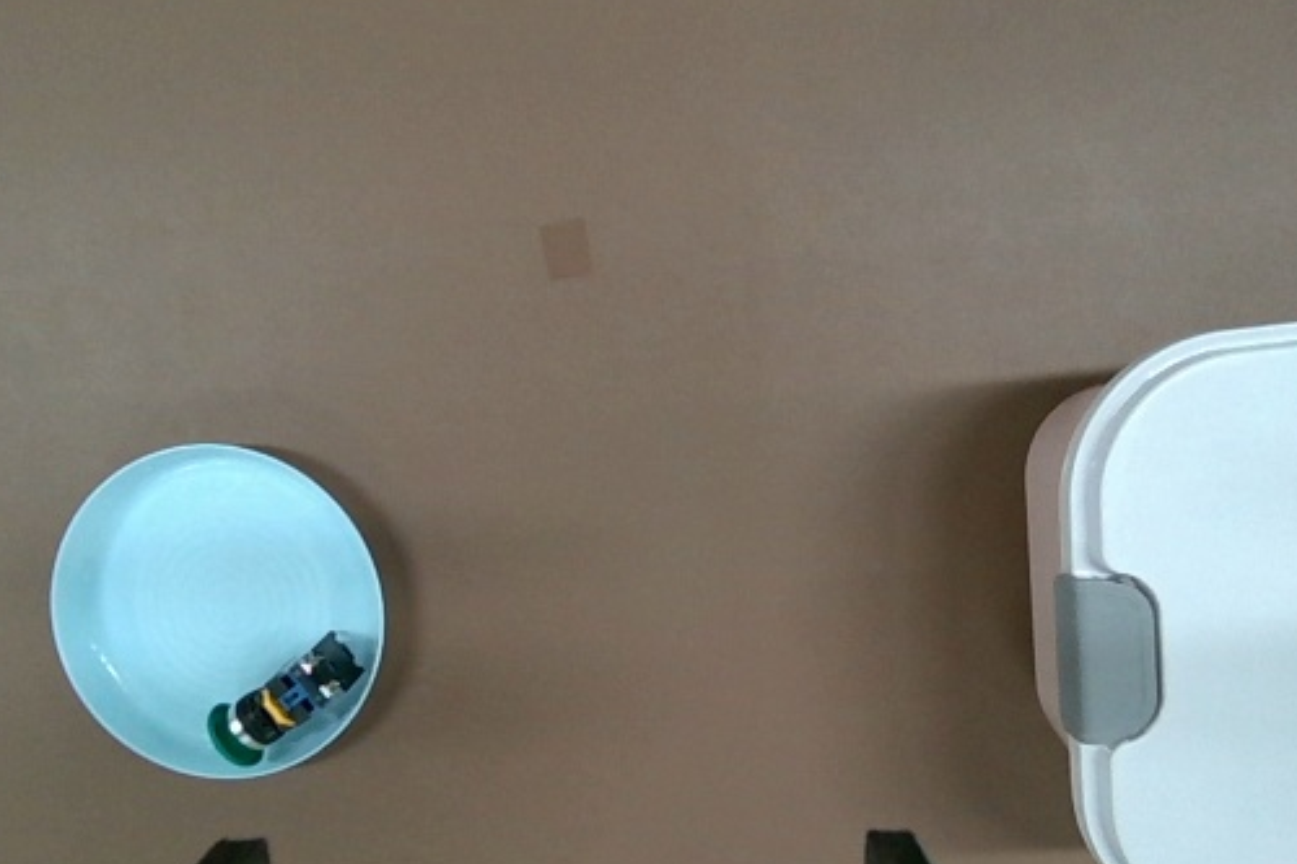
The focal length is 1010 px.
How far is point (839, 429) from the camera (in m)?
0.527
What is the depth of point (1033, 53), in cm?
50.1
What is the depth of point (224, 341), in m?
0.543
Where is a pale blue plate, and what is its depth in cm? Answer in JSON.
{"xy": [206, 566], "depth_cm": 55.5}
